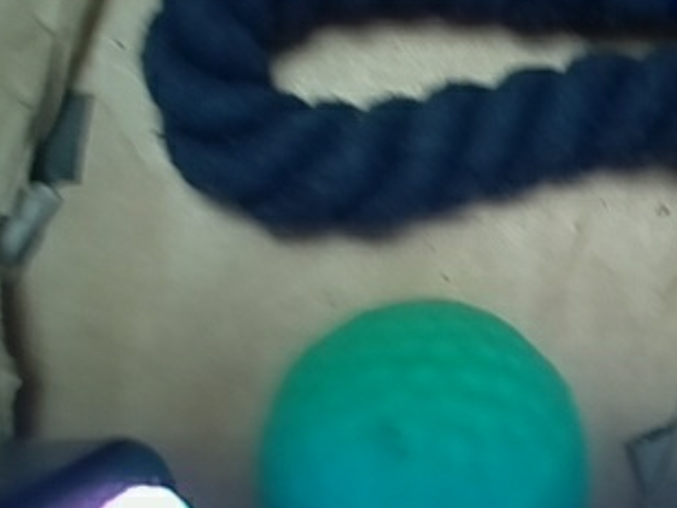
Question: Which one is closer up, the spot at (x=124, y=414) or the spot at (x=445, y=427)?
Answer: The spot at (x=445, y=427) is closer.

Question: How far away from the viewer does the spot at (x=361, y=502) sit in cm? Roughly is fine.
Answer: The depth is 8 cm.

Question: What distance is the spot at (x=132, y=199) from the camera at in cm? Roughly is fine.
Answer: 11 cm.

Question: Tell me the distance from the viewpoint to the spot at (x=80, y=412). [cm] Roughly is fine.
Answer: Close to 12 cm.

